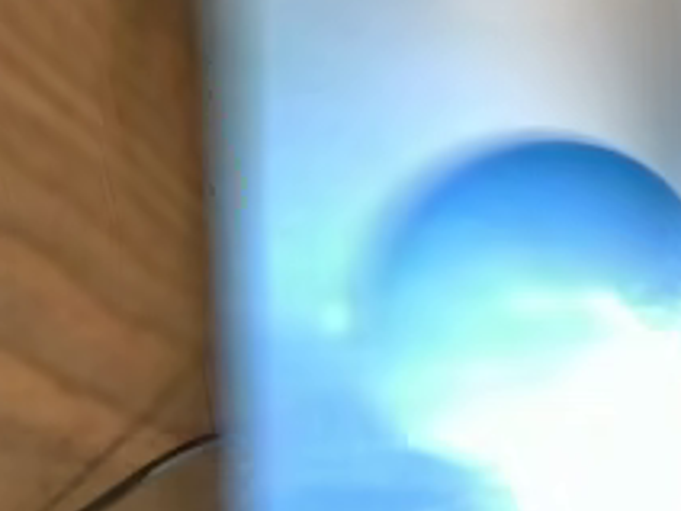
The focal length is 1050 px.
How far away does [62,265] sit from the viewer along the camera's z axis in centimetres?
28.1

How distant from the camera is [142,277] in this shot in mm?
313

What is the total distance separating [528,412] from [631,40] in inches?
2.04

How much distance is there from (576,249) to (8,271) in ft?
0.573

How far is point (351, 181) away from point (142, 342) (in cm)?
21.9

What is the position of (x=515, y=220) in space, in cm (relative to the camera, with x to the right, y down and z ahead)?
(2.2, -0.4, 12.9)

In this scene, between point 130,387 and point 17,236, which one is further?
point 130,387

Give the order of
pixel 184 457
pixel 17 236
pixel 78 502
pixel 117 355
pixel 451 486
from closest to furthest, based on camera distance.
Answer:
pixel 451 486 → pixel 17 236 → pixel 117 355 → pixel 78 502 → pixel 184 457

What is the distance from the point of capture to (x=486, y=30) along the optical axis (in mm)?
118

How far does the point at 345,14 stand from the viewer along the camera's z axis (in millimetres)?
116

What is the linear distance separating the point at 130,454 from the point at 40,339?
3.50 inches

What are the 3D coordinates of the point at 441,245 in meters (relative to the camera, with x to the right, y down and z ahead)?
(0.013, -0.001, 0.129)

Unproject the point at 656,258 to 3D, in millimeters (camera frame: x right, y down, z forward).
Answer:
(41, 0, 132)

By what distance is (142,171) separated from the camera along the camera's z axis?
28.5cm

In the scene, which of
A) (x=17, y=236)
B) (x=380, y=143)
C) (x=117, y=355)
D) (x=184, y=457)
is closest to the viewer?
(x=380, y=143)

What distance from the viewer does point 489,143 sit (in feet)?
0.407

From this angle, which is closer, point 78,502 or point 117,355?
point 117,355

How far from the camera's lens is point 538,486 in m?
0.146

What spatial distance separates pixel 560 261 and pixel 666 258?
0.014 m

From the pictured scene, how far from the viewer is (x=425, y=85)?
120 millimetres

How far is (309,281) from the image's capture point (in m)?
0.130

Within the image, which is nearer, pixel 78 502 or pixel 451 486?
pixel 451 486
